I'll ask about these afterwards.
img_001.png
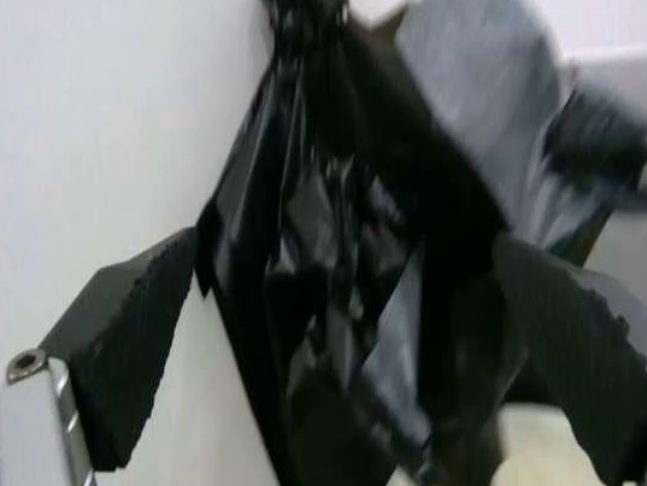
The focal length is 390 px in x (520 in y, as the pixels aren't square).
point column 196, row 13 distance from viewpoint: 0.31 m
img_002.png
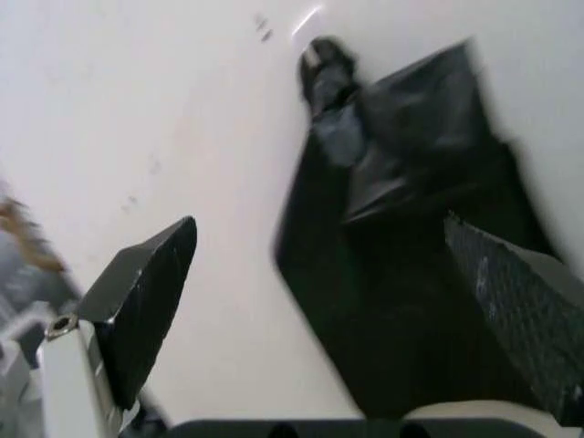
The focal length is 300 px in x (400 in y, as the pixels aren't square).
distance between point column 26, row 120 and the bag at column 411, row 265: 0.78 m
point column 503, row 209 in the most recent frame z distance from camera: 0.28 m
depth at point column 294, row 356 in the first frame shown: 0.36 m
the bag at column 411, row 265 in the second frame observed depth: 0.35 m
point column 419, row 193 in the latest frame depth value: 0.31 m
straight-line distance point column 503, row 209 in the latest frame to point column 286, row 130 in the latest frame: 0.27 m
